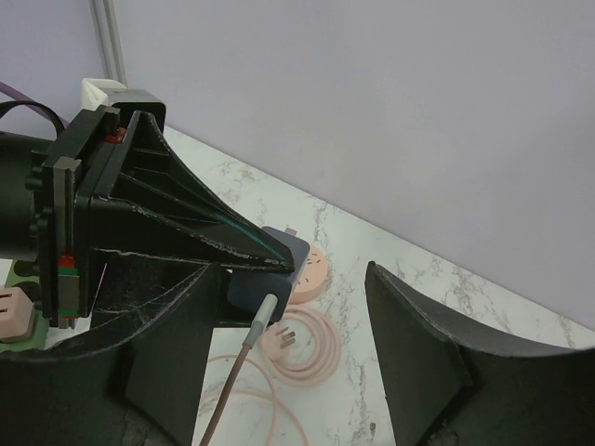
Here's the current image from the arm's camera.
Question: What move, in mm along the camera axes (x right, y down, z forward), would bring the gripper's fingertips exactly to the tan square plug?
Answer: -283, 68, 219

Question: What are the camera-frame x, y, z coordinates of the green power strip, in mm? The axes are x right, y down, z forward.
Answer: -331, 70, 440

